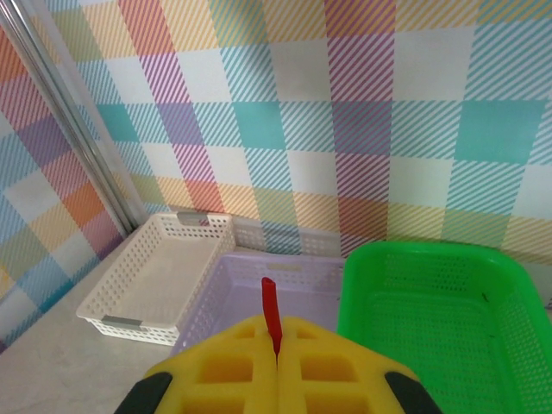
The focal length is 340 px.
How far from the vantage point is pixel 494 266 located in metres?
0.52

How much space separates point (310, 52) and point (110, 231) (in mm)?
724

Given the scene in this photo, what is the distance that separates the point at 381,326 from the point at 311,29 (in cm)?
46.9

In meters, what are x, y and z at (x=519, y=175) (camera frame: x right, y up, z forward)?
(0.339, 0.045, 0.460)

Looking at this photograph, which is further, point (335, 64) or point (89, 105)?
point (89, 105)

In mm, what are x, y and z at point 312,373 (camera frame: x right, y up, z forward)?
(9, -35, 73)

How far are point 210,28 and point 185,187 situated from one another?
35.8 centimetres

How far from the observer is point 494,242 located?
53.5cm

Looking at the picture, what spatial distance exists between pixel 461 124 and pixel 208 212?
21.17 inches

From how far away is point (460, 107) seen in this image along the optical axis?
43.9cm

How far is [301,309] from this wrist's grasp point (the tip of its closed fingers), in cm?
55.2

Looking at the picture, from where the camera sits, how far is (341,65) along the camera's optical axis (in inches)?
18.45

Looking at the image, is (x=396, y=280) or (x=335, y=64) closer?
(x=335, y=64)

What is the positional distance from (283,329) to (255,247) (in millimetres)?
716

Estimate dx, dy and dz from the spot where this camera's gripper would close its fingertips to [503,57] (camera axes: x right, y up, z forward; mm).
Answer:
(266, 210, 295)

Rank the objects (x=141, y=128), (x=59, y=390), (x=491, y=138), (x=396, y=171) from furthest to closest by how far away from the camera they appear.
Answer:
(x=141, y=128)
(x=59, y=390)
(x=396, y=171)
(x=491, y=138)

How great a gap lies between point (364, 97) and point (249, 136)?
21.6cm

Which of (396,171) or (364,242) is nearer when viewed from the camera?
(396,171)

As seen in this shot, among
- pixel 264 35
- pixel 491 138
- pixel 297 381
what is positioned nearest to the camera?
pixel 297 381

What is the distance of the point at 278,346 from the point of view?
0.07m

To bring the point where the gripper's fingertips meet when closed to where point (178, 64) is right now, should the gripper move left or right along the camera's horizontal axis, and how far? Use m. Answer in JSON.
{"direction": "left", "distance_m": 0.162}

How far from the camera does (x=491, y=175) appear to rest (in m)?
0.47

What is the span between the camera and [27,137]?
700 millimetres

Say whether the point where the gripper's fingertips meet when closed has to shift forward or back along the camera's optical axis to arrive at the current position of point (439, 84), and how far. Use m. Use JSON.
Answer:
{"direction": "forward", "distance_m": 0.339}

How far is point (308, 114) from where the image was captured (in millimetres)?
534

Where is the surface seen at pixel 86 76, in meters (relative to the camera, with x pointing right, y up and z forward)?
(-0.379, 0.270, 0.687)

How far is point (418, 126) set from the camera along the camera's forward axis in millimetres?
475
